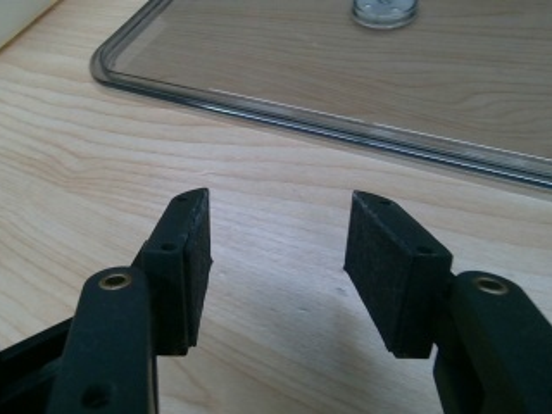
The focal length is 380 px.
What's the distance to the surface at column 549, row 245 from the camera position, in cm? About 13.0cm.
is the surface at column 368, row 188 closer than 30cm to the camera Yes.
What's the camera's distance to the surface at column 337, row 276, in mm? About 130mm.
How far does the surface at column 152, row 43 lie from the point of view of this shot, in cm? About 22.0cm.
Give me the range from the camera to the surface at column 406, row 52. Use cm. About 19.2cm.
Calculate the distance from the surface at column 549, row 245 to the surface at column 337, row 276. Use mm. About 70mm.
